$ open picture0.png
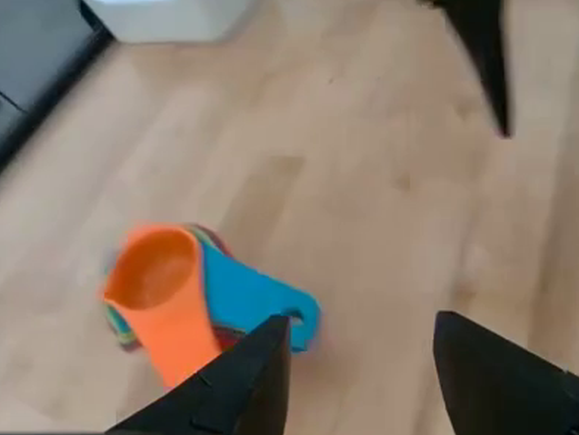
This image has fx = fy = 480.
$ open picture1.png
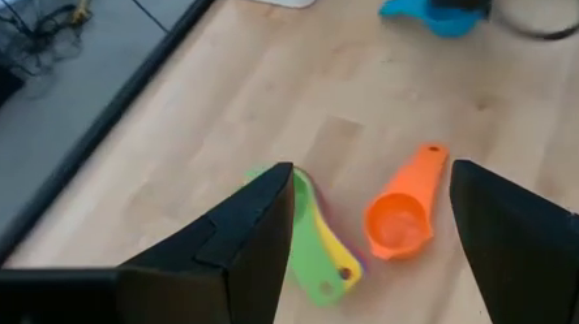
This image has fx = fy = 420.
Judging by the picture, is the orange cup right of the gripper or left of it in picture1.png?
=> right
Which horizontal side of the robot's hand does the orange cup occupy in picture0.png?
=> left
